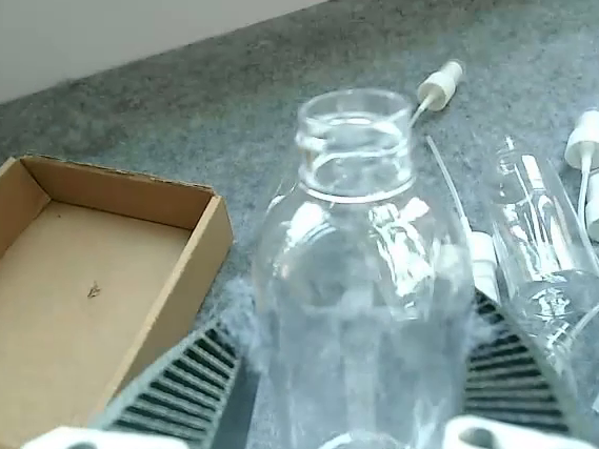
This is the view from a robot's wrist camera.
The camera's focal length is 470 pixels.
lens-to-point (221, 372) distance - 10.2cm.
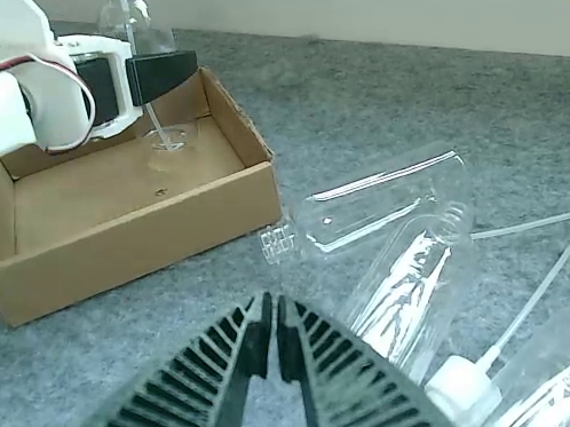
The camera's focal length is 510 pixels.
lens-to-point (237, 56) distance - 48.2cm.
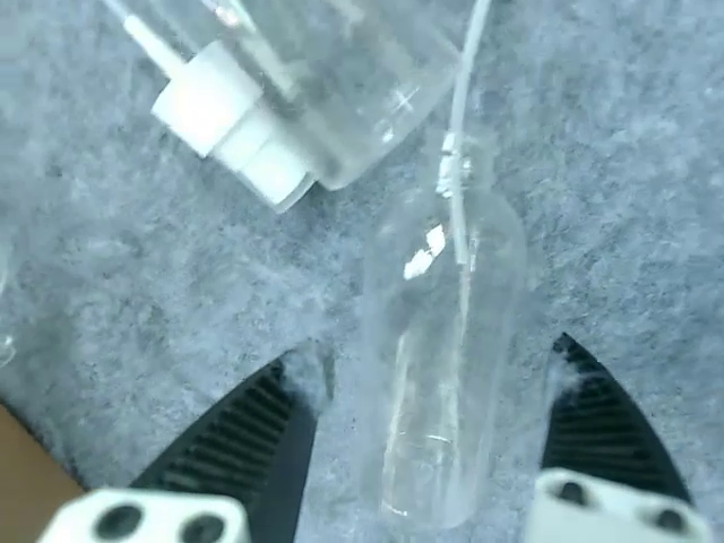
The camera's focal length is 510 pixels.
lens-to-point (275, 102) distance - 13.8cm.
